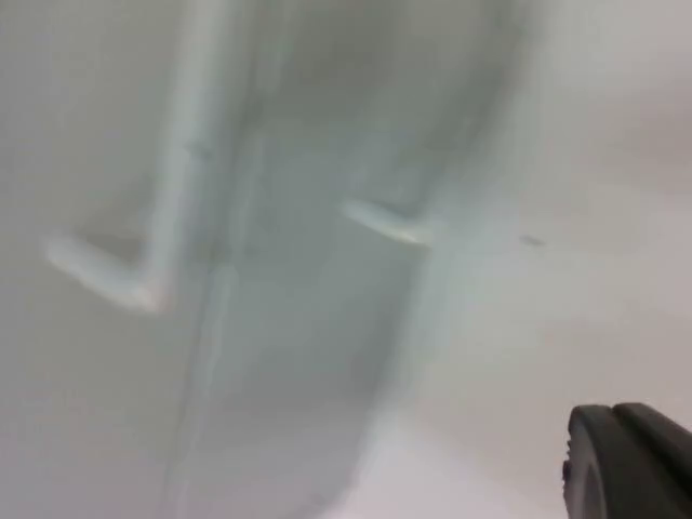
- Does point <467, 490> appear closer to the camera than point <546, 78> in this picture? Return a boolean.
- False
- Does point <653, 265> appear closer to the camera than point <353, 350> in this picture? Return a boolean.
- True
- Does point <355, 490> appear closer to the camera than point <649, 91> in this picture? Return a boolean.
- False
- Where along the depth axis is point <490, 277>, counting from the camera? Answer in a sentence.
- The range from the camera to point <490, 277> is 0.218 meters.
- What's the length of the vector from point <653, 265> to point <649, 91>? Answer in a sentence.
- Going straight from point <653, 265> to point <649, 91> covers 0.048 meters.
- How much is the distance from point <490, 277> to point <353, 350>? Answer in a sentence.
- The segment joining point <490, 277> and point <353, 350> has a length of 0.054 meters.
